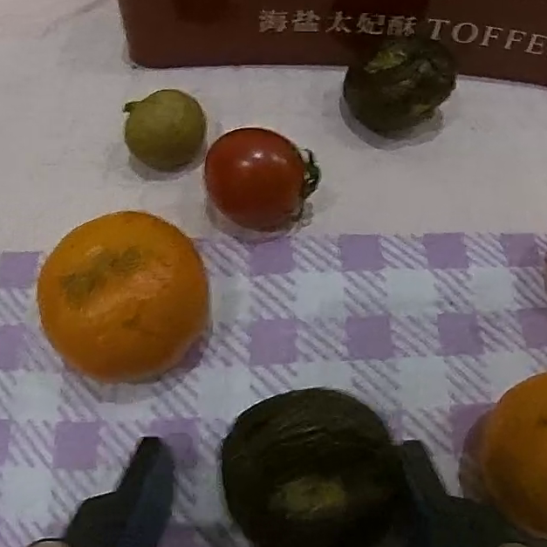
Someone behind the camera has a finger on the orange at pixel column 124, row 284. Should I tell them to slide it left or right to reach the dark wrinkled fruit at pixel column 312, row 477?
Right.
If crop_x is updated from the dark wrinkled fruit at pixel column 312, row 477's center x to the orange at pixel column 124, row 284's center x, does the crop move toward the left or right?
Left.
